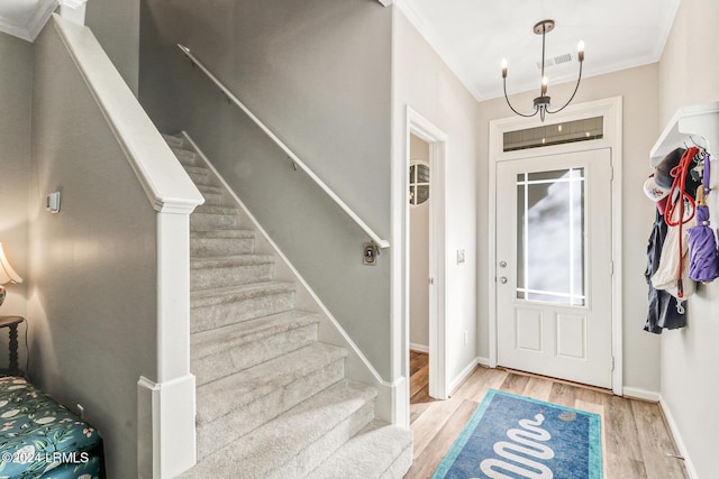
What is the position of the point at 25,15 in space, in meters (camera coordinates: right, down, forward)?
(-2.05, -1.38, 2.25)

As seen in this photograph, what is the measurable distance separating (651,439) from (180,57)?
4961 mm

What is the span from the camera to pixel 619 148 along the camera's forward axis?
2990 millimetres

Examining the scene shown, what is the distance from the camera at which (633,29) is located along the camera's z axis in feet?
8.36

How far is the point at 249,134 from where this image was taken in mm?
2961

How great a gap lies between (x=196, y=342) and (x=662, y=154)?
2728mm

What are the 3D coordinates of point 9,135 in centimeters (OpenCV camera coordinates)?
(-233, -70, 244)

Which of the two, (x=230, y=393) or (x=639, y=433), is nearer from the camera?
(x=230, y=393)

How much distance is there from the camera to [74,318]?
6.20 feet

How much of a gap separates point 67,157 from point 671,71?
12.4 feet

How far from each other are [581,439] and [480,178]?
232 cm

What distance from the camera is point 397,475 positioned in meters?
1.94

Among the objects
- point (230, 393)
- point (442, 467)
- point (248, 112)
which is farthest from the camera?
point (248, 112)

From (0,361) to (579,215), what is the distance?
448 centimetres

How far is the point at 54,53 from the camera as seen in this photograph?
213cm

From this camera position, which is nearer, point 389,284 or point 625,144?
point 389,284

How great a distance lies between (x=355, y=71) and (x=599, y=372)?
10.2 feet

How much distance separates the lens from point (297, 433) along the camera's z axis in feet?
5.72

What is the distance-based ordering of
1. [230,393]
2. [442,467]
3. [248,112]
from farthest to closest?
1. [248,112]
2. [442,467]
3. [230,393]

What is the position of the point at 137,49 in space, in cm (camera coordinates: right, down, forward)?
(-228, -195, 377)

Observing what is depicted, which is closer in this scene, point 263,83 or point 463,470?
point 463,470

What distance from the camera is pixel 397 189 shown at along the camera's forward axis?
2.24 meters

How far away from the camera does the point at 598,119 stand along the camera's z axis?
3.13 m
